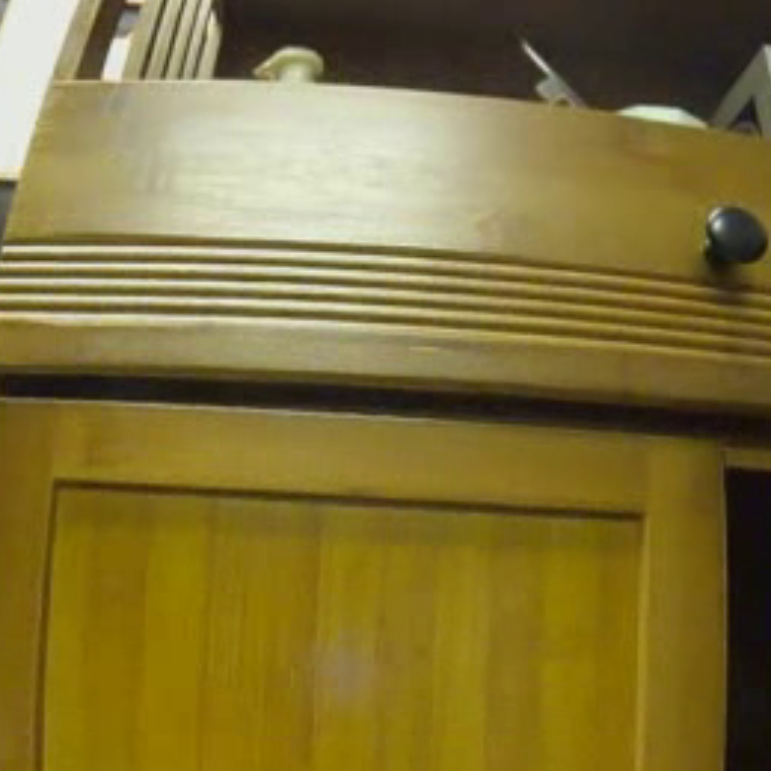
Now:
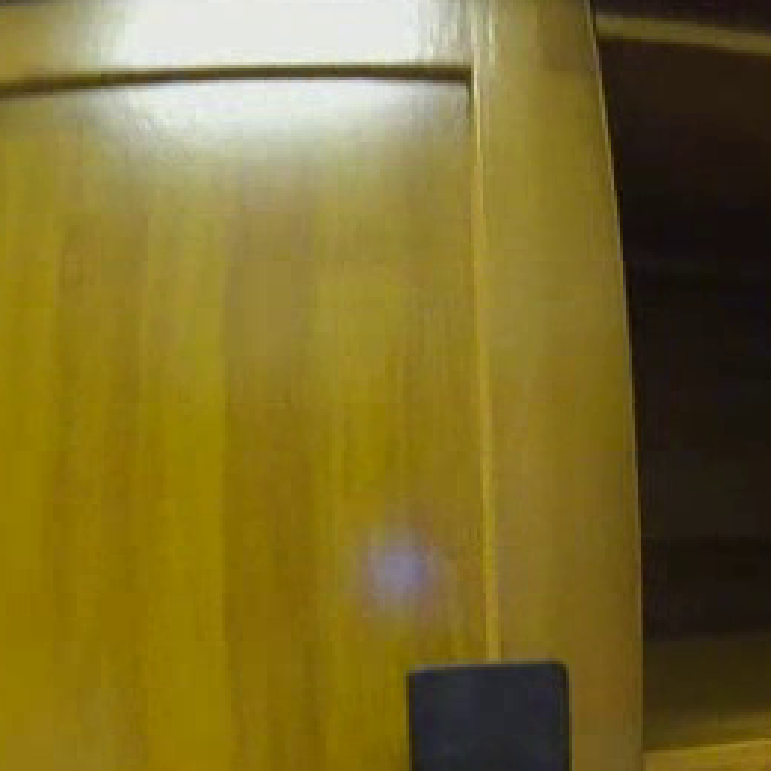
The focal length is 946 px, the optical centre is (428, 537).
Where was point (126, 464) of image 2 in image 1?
out of view
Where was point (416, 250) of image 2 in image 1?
[604, 647]
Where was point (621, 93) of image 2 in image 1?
[720, 477]
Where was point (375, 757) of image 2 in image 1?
out of view
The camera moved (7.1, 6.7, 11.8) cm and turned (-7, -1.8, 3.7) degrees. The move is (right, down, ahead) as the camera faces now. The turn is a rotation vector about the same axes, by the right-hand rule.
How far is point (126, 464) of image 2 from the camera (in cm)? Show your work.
Match in image 1: out of view, so can't triangulate
Depth by eye ≈ 18.0 cm
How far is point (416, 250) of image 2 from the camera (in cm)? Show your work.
Match in image 1: (604, 647)
Lens distortion: too large to triangulate
Depth by eye ≈ 18.8 cm
